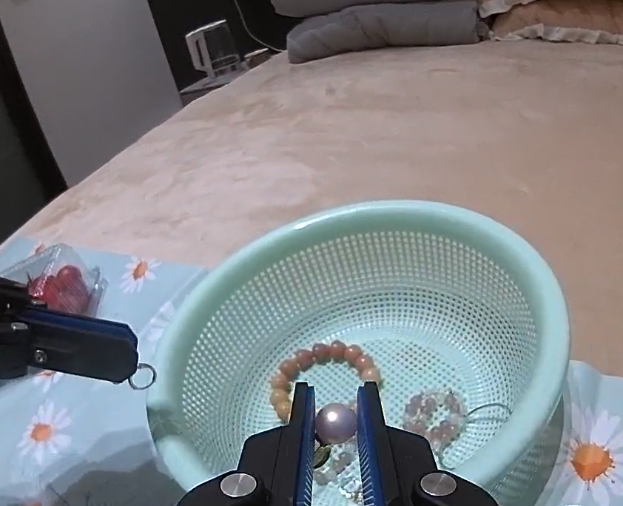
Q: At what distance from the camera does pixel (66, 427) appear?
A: 294 millimetres
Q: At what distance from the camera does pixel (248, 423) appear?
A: 263 millimetres
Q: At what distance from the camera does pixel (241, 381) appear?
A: 279 millimetres
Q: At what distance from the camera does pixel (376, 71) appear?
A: 958 millimetres
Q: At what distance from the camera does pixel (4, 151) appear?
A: 1536 millimetres
